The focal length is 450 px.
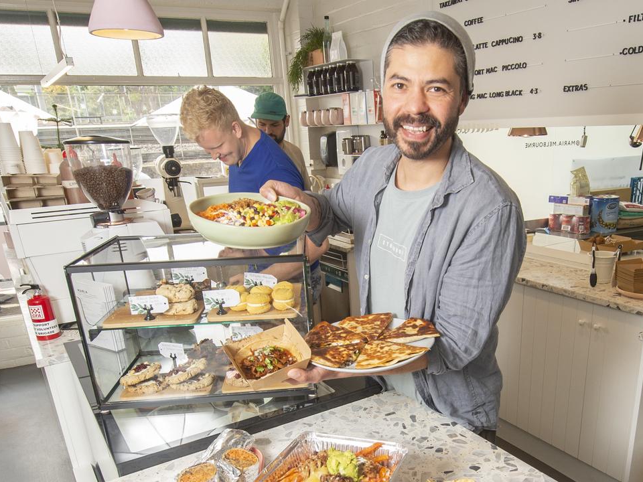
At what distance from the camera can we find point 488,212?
1212 millimetres

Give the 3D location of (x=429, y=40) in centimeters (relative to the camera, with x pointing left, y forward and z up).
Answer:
(-29, 119, 53)

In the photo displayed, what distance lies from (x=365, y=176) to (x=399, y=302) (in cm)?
47

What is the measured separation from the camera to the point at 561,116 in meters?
2.88

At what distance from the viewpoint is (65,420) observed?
2.08 m

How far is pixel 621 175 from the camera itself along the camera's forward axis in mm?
3303

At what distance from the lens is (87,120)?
16.9 feet

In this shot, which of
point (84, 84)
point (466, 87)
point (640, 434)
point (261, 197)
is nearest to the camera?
point (466, 87)

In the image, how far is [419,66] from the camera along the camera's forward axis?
3.96ft

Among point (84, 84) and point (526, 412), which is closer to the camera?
point (526, 412)

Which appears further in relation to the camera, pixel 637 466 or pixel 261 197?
pixel 637 466

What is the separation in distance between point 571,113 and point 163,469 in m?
2.93

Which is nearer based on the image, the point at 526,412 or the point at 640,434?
the point at 640,434

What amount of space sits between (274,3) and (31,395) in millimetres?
4972

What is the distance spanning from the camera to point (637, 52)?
7.97 ft

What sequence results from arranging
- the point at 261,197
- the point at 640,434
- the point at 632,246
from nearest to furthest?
the point at 261,197 < the point at 640,434 < the point at 632,246

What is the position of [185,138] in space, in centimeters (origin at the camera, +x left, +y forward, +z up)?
(172, 580, 129)

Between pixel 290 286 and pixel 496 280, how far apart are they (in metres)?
0.66

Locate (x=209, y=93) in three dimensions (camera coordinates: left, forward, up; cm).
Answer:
(56, 229, 74)

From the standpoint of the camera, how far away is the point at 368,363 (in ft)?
3.50

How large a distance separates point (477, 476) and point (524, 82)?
9.18ft

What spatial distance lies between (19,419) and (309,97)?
4.01m

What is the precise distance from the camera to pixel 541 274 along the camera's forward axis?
2667 mm
